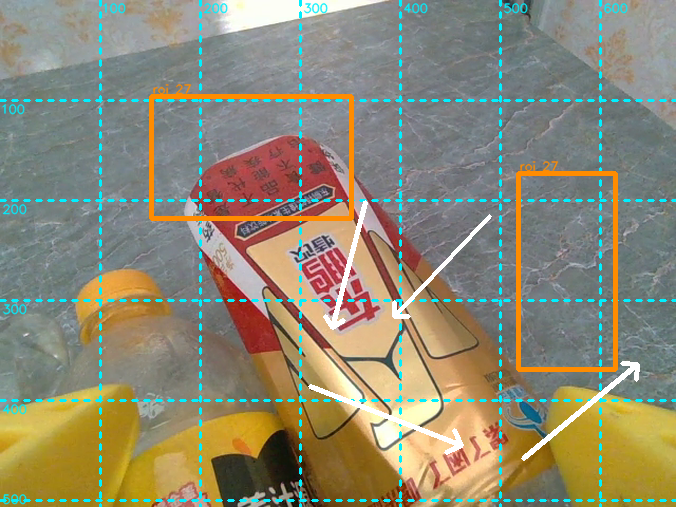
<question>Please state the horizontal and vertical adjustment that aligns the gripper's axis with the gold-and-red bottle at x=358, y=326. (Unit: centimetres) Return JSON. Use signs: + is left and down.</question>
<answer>{"left_cm": -0.4, "down_cm": -0.8}</answer>
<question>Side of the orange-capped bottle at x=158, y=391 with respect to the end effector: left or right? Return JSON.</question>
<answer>{"value": "left"}</answer>
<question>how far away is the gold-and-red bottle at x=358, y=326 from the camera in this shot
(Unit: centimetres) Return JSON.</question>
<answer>{"value_cm": 10.7}</answer>
